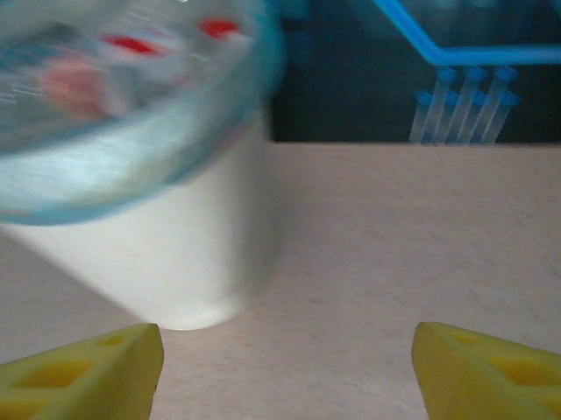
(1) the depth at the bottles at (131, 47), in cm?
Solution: 22.3 cm.
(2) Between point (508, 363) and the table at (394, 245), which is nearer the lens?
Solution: Point (508, 363).
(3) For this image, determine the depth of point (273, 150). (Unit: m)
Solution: 0.586 m.
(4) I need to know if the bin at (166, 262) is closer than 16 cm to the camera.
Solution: Nope.
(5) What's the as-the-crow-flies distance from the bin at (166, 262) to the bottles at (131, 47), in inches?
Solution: 6.2 in.
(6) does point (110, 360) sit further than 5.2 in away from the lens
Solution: Nope.
